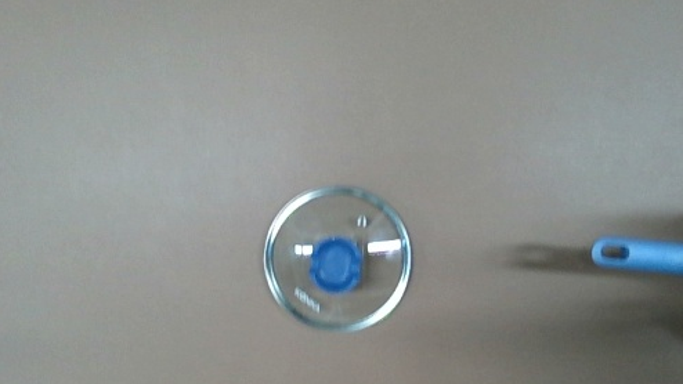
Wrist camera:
<question>Can the camera see the lid right now?</question>
<answer>Yes</answer>
